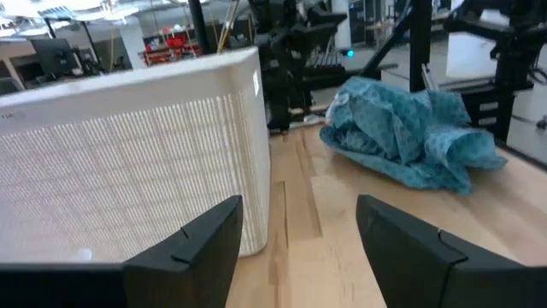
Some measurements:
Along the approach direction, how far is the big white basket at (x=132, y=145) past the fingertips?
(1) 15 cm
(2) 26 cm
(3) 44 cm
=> 1
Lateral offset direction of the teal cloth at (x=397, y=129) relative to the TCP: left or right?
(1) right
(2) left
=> 1
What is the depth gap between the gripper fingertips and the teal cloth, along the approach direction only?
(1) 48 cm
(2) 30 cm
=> 2
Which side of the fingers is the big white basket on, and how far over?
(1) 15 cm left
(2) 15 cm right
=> 1
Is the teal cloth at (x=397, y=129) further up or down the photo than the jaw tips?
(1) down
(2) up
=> 2
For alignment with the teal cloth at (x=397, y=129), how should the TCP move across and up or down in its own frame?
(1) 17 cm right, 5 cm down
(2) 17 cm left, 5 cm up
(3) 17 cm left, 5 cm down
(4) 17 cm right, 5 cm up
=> 1
